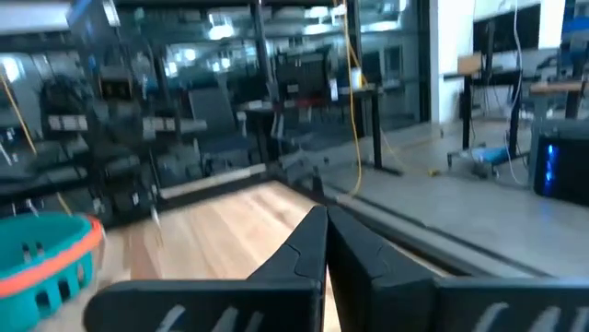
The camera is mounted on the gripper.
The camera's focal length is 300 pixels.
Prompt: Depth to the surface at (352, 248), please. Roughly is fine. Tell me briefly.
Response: The distance between the lens and the surface at (352, 248) is 7 cm.

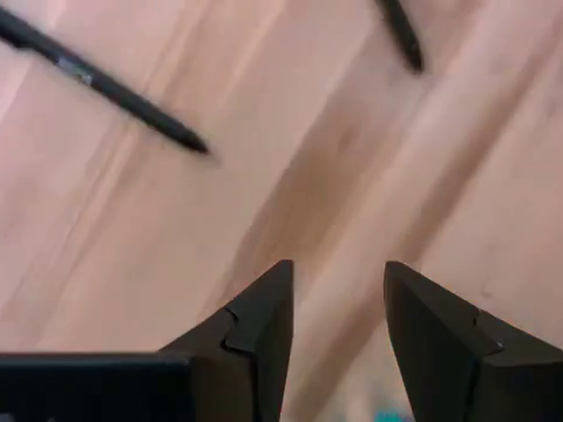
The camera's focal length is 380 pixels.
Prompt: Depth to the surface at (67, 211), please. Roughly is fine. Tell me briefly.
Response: The distance between the lens and the surface at (67, 211) is 20 cm.

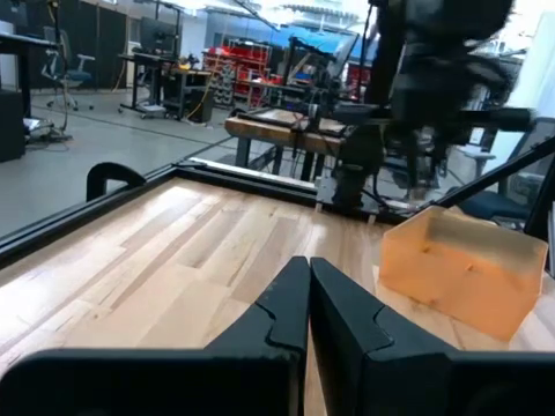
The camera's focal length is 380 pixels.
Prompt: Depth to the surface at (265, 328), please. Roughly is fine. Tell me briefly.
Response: The distance between the lens and the surface at (265, 328) is 6 cm.

